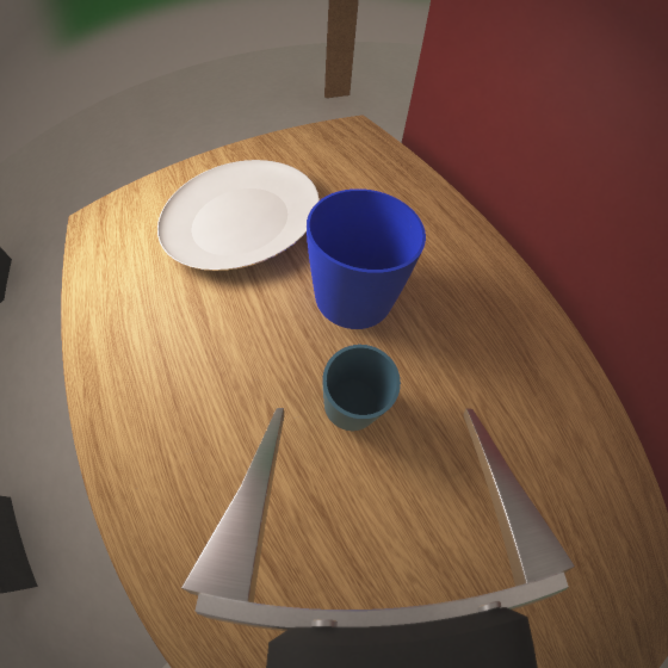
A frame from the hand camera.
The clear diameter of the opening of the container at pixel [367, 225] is 12.4 centimetres.
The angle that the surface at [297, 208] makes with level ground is 24°.
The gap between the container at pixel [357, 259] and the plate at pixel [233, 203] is 5.0 centimetres.
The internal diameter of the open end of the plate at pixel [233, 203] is 27.6 centimetres.
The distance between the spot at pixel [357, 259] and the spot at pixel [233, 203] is 26.2 centimetres.
